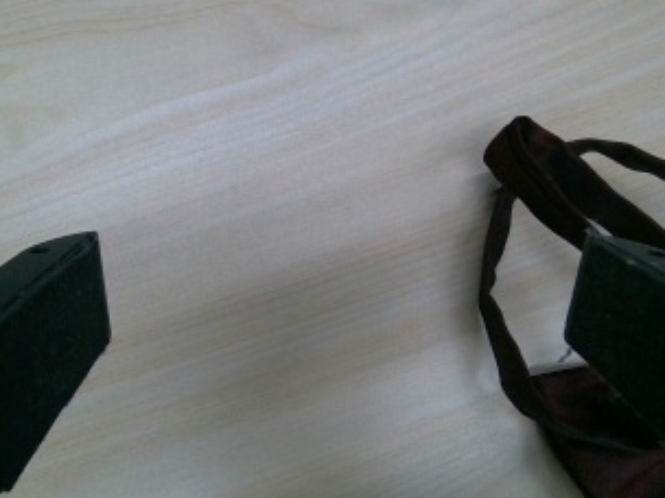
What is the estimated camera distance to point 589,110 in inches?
6.83

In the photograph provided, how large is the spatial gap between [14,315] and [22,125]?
117 mm

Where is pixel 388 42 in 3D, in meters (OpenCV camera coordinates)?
(0.019, -0.073, 0.169)

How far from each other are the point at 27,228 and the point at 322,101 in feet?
0.35

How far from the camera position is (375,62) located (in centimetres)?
16.8

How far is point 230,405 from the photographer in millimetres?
145

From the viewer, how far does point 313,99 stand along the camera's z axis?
0.16 metres

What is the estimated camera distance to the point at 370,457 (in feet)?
0.48

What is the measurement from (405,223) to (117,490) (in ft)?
0.40

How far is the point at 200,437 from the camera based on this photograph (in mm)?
143

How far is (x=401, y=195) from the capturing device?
162 millimetres

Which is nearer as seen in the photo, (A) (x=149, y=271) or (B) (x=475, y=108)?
(A) (x=149, y=271)

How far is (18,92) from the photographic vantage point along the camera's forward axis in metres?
0.15

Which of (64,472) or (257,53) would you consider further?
(257,53)

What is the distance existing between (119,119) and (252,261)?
66mm

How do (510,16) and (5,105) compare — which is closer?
(5,105)

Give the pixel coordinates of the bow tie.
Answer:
(539, 193)

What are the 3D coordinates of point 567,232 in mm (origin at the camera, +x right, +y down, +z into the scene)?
(76, -5, 158)
